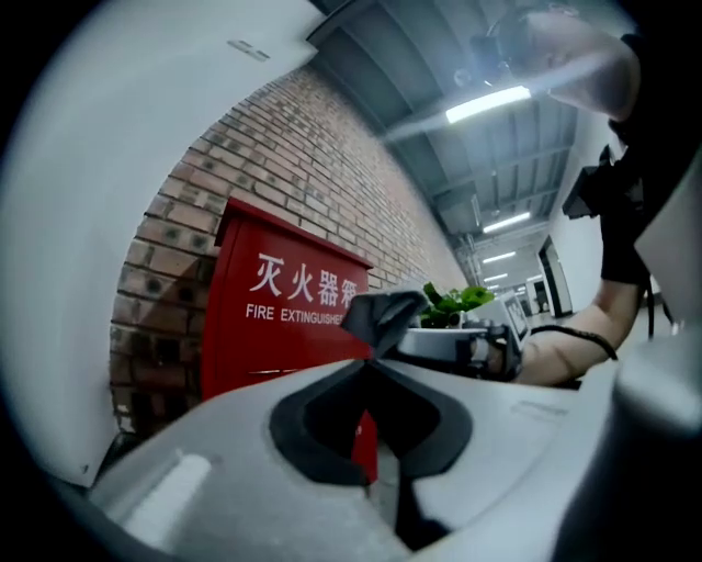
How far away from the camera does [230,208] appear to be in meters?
0.199

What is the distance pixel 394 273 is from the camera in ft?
3.294

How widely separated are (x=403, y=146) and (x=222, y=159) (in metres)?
2.599

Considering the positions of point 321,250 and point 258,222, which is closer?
point 258,222

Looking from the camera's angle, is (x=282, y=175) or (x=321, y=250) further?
(x=282, y=175)

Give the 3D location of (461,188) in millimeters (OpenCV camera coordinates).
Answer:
(1964, -1734, 2626)

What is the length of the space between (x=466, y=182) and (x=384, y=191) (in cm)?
235.0

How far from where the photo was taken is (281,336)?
22.7 centimetres

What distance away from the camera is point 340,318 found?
329mm

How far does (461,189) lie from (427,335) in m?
3.596

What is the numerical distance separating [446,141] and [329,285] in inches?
115.18

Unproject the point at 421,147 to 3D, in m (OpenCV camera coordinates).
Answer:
(0.968, -2.003, 2.038)

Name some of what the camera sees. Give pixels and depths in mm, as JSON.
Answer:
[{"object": "cloth", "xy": [384, 313], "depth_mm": 119}, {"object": "box", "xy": [275, 330], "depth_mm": 223}]

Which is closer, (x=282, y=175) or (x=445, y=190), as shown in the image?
(x=282, y=175)

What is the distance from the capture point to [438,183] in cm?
259.5

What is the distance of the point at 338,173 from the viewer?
0.791m

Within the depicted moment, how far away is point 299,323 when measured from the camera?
0.844ft

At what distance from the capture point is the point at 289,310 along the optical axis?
0.247 meters
